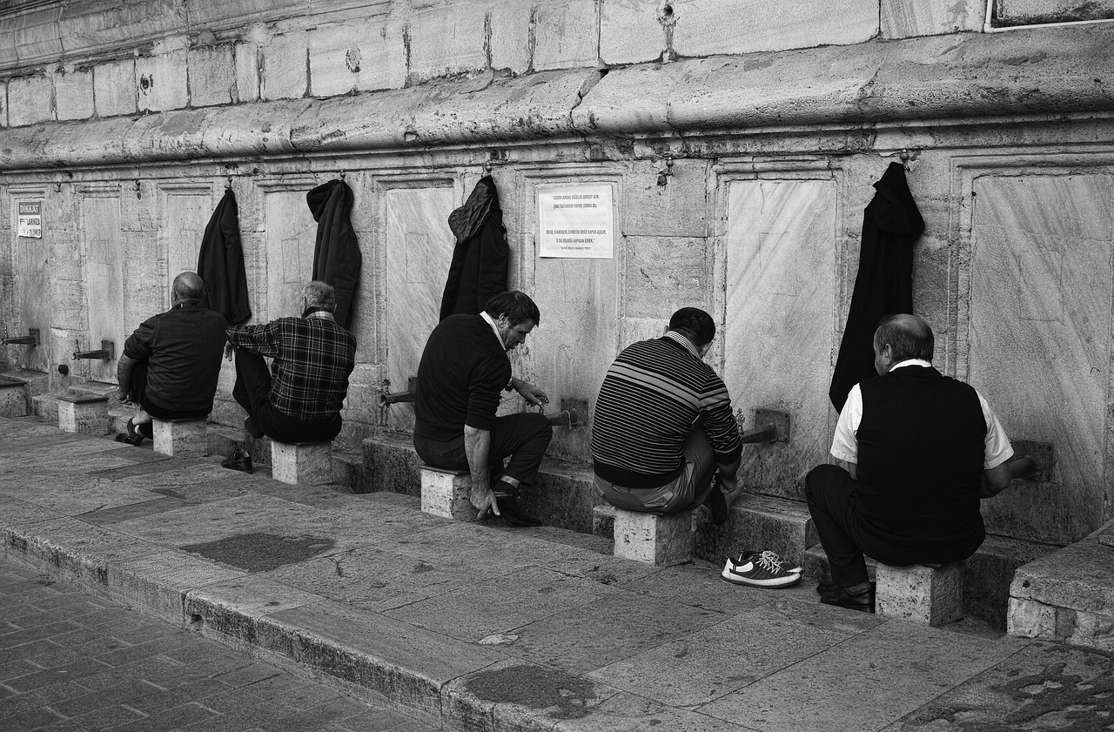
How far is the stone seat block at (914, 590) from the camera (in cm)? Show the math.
Opposite edges: (876, 594), (962, 594)
Actual span ≈ 36.9 cm
Span in the image = 962 − 876 = 86 px
Focal length ≈ 1230 px
Distance from the camera = focal length × actual span ÷ span in the image = 1230 × 36.9 ÷ 86 = 527.8 cm
